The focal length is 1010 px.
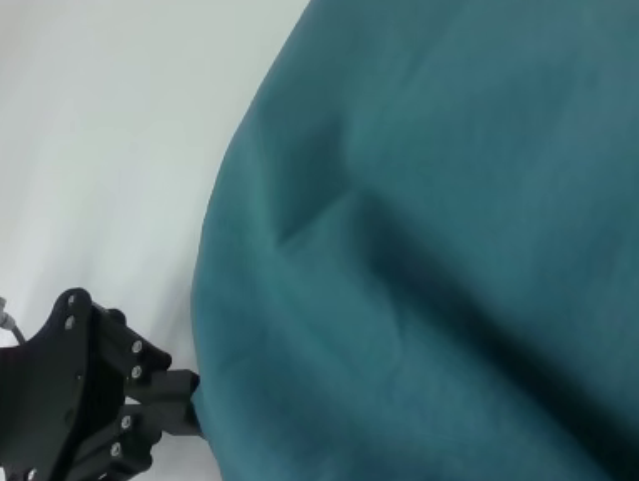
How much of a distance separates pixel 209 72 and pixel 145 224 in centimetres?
8.2

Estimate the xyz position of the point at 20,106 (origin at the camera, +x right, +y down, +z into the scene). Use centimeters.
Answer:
(-19.8, -8.9, 66.0)

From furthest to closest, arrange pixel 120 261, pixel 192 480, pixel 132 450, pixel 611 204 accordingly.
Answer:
pixel 120 261
pixel 192 480
pixel 132 450
pixel 611 204

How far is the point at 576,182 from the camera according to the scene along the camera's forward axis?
0.940 feet

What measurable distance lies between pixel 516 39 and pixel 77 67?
1.175 feet

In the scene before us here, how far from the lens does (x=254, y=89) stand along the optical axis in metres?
0.455

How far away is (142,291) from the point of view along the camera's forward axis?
48.7 centimetres

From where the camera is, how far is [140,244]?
50.0 centimetres

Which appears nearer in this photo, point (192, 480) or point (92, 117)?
point (192, 480)

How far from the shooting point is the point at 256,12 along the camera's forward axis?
469mm

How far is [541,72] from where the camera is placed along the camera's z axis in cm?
30.7

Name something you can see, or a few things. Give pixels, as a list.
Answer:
- shirt (524, 209)

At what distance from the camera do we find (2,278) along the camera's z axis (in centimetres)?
61.8

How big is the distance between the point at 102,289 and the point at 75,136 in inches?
4.50

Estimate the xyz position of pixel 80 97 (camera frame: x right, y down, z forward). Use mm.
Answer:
(-142, -85, 593)

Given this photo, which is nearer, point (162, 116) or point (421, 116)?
point (421, 116)

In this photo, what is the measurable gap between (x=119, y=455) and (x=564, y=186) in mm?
168

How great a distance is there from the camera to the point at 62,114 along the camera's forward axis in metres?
0.606
